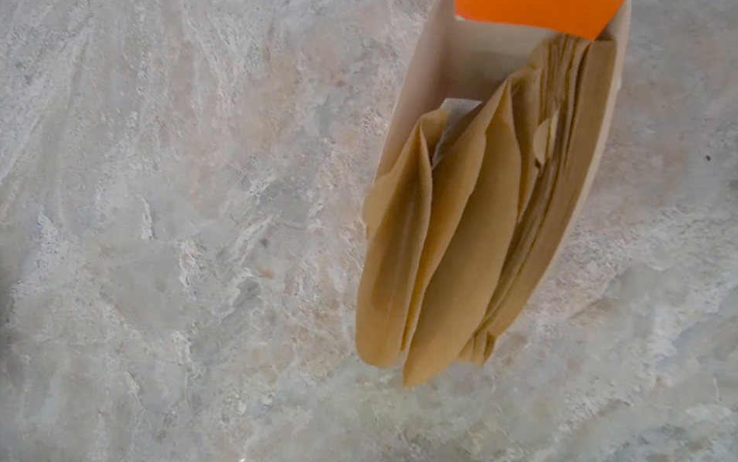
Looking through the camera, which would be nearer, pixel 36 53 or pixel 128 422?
pixel 128 422

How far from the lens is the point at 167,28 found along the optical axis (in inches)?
13.41

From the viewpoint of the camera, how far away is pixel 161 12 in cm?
34.3

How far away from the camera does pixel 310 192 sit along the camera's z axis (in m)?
0.301

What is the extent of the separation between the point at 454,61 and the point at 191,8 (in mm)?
218

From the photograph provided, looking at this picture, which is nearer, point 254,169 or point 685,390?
point 685,390

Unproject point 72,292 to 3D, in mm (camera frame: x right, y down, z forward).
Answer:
(-192, 38, 324)

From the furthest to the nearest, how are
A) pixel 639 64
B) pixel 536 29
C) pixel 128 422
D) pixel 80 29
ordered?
pixel 80 29, pixel 128 422, pixel 639 64, pixel 536 29

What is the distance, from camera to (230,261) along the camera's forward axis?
0.304 meters

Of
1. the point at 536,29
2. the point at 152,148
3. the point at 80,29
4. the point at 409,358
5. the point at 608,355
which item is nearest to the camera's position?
the point at 536,29

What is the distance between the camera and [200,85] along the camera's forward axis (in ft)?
1.077

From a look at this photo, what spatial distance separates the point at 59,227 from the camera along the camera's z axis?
33.4 cm

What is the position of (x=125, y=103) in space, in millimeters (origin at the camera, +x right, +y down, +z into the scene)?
(-158, -75, 339)

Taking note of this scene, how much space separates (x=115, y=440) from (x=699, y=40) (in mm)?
375

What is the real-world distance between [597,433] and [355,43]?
0.762 ft

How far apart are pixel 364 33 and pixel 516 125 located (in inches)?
5.94

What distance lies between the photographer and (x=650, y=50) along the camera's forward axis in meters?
0.276

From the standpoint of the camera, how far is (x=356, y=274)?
0.287 metres

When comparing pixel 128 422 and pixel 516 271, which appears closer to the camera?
pixel 516 271

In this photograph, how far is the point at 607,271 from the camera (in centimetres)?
26.1

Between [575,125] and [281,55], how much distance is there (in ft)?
0.643

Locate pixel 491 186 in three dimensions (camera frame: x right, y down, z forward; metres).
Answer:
(0.042, -0.014, 0.189)

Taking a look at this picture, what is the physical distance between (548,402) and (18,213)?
0.350m
